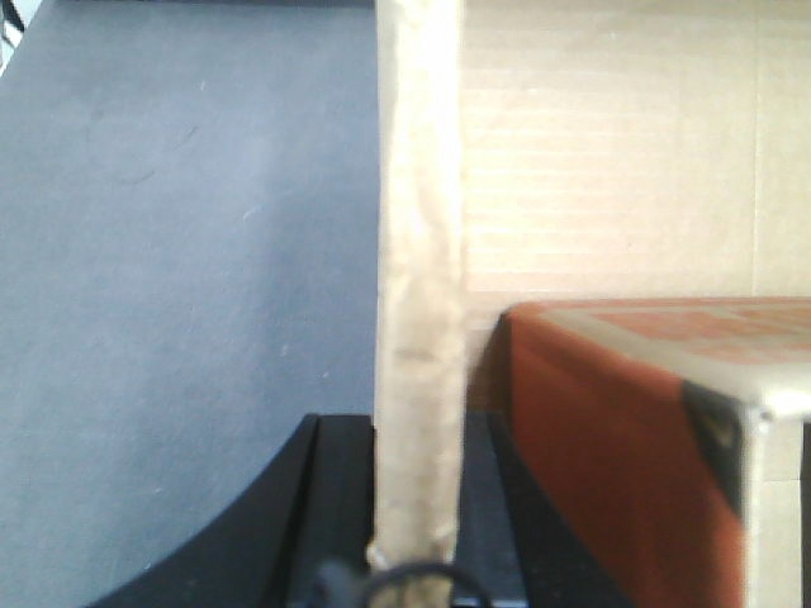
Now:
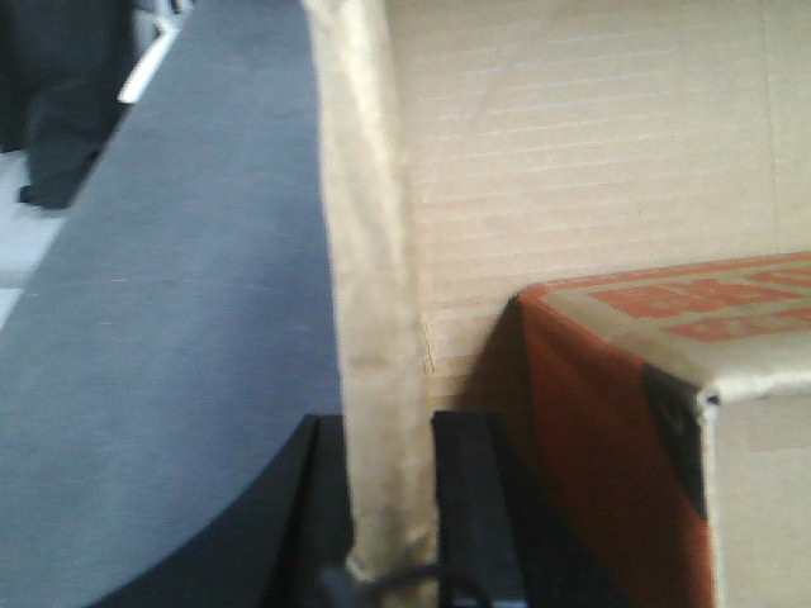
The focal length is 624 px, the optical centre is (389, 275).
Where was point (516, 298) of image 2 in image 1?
[506, 314]
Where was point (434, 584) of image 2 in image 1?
on the gripper
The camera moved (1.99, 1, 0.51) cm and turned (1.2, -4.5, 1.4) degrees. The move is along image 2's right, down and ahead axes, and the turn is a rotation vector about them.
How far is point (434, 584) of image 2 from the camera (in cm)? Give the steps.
Match in image 1: it moves with the camera, so can't triangulate
Estimated depth ≈ 7.0 cm
